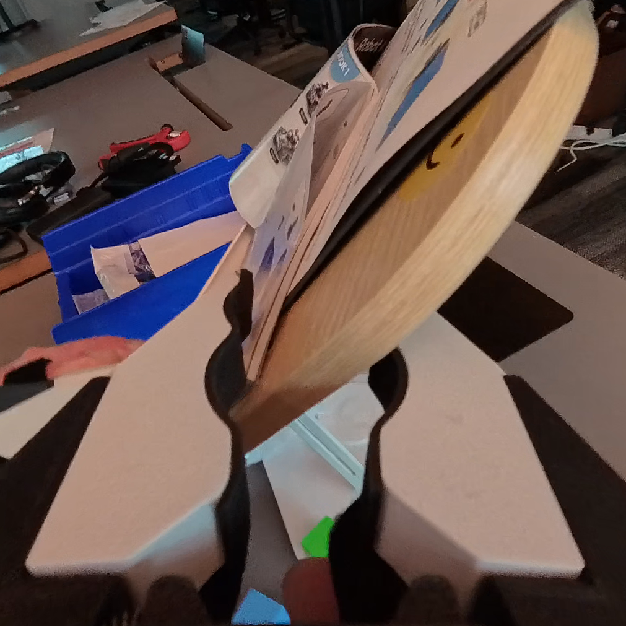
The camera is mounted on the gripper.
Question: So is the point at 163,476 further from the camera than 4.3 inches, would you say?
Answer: no

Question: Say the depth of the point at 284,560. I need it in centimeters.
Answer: 35.0

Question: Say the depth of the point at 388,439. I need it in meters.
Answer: 0.080

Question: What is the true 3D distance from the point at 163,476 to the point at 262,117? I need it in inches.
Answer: 37.1

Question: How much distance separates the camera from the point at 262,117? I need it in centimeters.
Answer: 92.9

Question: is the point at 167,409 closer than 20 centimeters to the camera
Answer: yes

